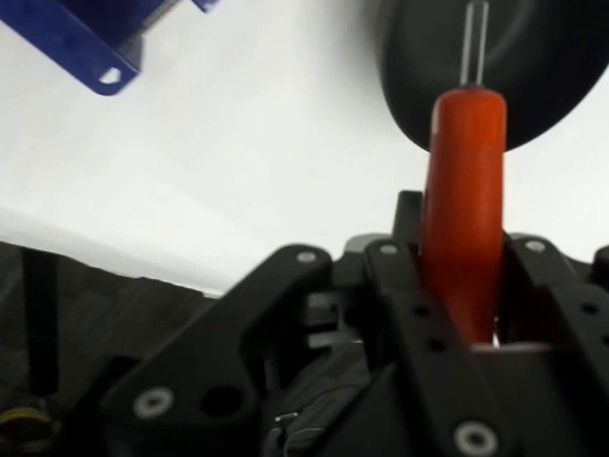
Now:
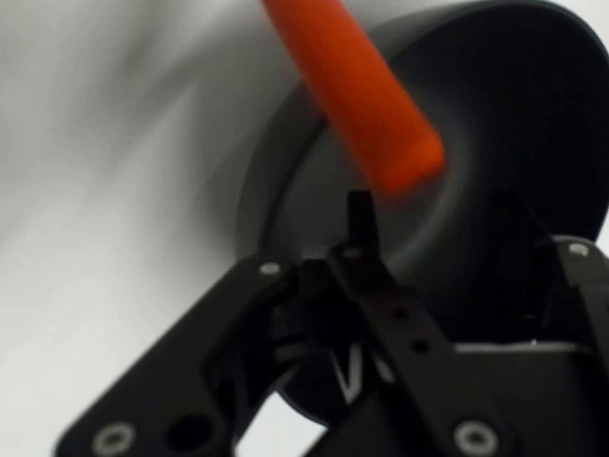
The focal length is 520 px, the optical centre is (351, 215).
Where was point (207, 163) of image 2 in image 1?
[356, 9]
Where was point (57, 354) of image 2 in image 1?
[282, 116]
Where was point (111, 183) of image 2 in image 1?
[308, 20]
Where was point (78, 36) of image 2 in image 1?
out of view
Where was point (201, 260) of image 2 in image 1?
[353, 69]
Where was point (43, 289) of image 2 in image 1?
[276, 78]
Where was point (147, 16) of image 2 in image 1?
out of view
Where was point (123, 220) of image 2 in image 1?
[313, 42]
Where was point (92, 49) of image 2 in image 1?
out of view
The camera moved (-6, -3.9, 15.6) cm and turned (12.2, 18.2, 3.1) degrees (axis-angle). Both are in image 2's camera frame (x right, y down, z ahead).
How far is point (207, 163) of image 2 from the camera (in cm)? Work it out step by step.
Same point in image 1: (356, 9)
Lens distortion: small
With the camera's turn undone = (356, 9) rotated by (-12.2, -18.2, -3.1) degrees = (181, 127)
Parallax in y = 127 - 163 = -36 px
Pixels from centre = 127 - 215 = -88 px
Depth = (focal length * move down - pixels from centre * move ahead) / parallax = (520 * (-3.9) - (-88) * 15.6) / (-36) = (-2028 - (-1372.8)) / (-36) = -655.2 / (-36) = 18.2 cm
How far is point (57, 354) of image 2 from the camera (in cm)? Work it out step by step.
Same point in image 1: (282, 116)
Lens distortion: small
With the camera's turn undone = (282, 116) rotated by (-12.2, -18.2, -3.1) degrees = (100, 234)
Parallax in y = 234 - 354 = -120 px
Pixels from centre = 234 - 215 = 19 px
Depth = (focal length * move down - pixels from centre * move ahead) / parallax = (520 * (-3.9) - 19 * 15.6) / (-120) = (-2028 - 296.4) / (-120) = -2324.4 / (-120) = 19.4 cm
